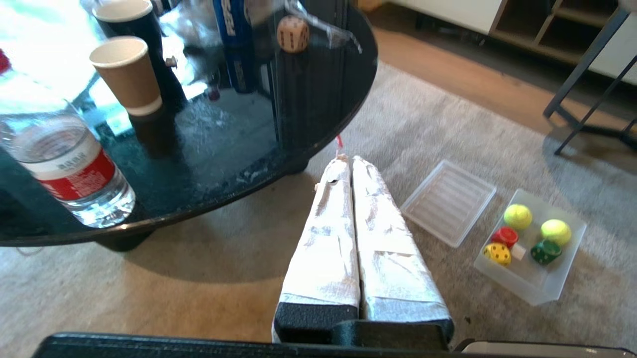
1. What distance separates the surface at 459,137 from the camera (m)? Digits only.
1.132
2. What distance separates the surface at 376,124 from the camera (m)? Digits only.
1.168
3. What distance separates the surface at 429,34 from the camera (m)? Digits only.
1.613
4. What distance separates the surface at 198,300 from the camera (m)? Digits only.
0.769
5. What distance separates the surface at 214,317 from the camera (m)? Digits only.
0.745
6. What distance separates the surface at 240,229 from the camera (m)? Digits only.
0.888
